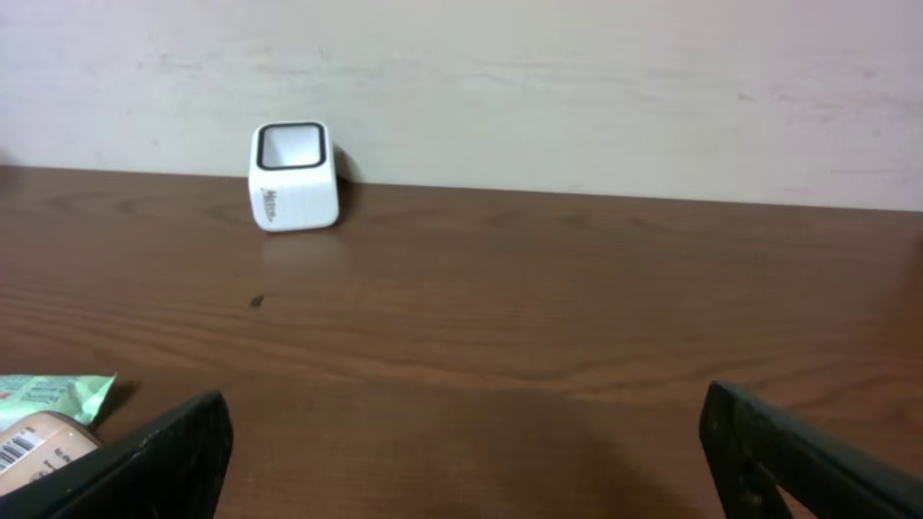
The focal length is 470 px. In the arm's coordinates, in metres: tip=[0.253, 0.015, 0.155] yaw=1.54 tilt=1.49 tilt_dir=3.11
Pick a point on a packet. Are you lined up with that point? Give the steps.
Packet: at (68, 395)
Where the gripper would land if it went straight down: below the picture
Offset right in the picture ≈ -0.229 m
Offset up in the picture ≈ 0.132 m
Picture right, in the arm's axes = (cos(yaw), sin(yaw)) = (cos(1.54), sin(1.54)) = (0.031, 1.000)
Picture up, in the arm's axes = (-sin(yaw), cos(yaw)) = (-1.000, 0.031)
Move = offset right × picture right + offset up × picture up = -0.229 × (0.031, 1.000) + 0.132 × (-1.000, 0.031) = (-0.139, -0.225) m
Goal = tip + move = (0.253, 0.015) + (-0.139, -0.225) = (0.114, -0.210) m
Distance to move = √((-0.139)² + (-0.225)²) = 0.264 m
Lined up (within 0.02 m)? 0.264 ≥ 0.02, so no
